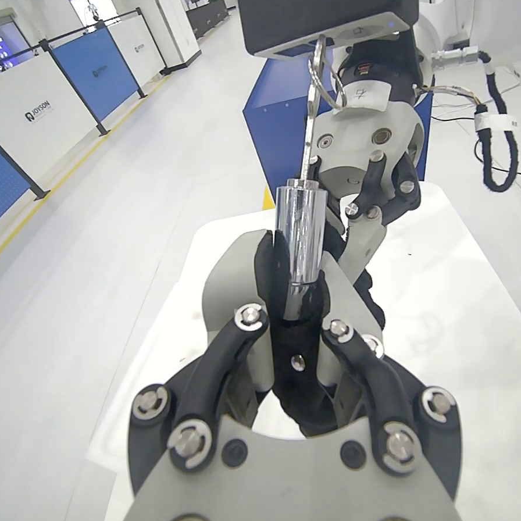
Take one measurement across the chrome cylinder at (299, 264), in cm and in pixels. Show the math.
Actual size: about 5.3 cm
Opposite edges: (298, 318), (302, 180)
Apparent size = sqrt((302 - 298)^2 + (318 - 180)^2) = 138 px
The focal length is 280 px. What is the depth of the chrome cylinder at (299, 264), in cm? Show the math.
Depth = focal length * actual size / apparent size = 280 * 5.3 / 138 = 10.8 cm
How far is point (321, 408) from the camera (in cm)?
11.1
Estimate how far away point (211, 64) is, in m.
4.993
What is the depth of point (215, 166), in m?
2.246
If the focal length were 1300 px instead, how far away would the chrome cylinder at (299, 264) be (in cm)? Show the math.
Depth = focal length * actual size / apparent size = 1300 * 5.3 / 138 = 49.9 cm
